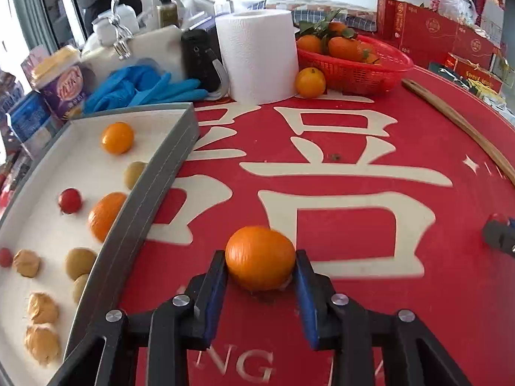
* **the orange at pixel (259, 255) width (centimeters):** 3.3
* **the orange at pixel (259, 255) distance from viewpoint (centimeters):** 10.0
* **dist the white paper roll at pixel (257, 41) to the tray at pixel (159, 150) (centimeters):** 13.6
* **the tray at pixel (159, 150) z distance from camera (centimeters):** 14.9
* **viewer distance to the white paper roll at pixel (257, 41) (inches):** 7.1
